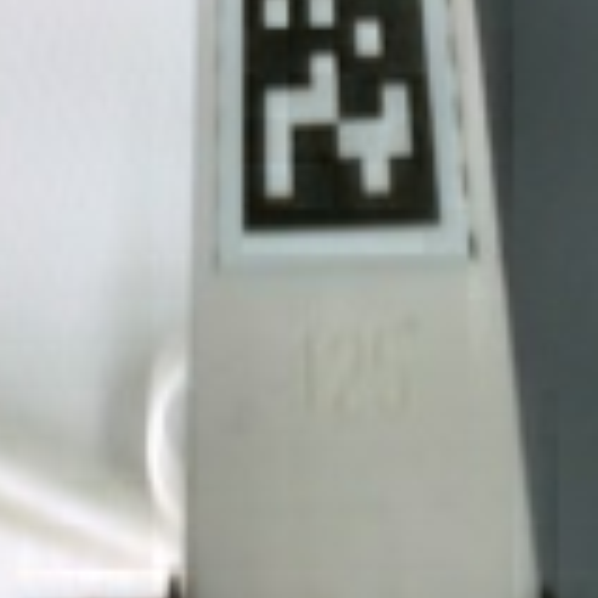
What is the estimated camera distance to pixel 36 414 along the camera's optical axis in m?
0.290

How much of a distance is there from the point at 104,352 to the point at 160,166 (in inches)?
1.53

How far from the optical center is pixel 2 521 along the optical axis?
268 mm

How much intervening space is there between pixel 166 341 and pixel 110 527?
0.039 m

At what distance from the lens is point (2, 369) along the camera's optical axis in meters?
0.286

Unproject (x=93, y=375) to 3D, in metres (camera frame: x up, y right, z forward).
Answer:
(-0.014, -0.067, 0.291)

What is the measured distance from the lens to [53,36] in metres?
0.276

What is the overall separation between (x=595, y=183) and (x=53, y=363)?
0.188 metres

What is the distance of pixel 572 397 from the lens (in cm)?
32.1

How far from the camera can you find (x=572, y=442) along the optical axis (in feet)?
1.060

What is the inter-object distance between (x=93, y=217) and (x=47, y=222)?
0.014 m

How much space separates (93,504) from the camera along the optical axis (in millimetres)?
279

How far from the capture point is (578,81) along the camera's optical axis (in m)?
0.307

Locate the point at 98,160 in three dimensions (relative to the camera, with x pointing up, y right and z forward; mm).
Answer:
(25, -64, 283)

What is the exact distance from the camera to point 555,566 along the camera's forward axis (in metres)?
0.328

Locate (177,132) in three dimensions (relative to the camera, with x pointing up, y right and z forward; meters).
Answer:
(0.030, -0.039, 0.285)

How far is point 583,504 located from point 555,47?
0.309 feet
